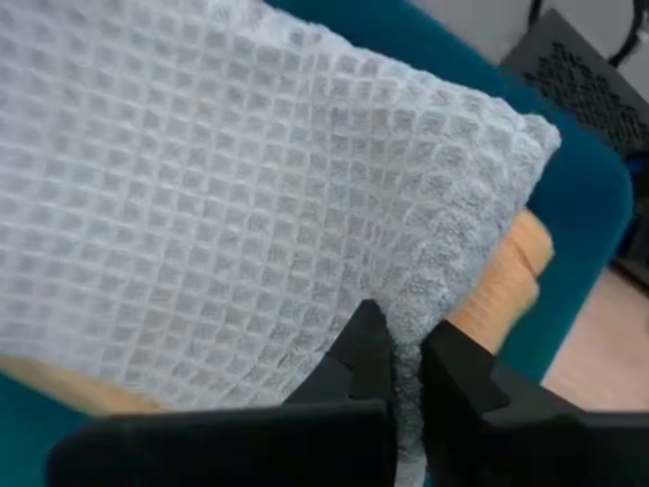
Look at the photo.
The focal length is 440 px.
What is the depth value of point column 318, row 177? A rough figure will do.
About 5 inches.

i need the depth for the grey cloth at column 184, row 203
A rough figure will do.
Maybe 6 inches.

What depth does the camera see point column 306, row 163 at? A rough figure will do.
The camera is 5 inches from point column 306, row 163.

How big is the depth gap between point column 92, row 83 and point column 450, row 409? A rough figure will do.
Close to 3 inches.

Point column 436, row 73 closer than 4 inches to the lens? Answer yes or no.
no

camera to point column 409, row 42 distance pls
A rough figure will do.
6 inches or so.

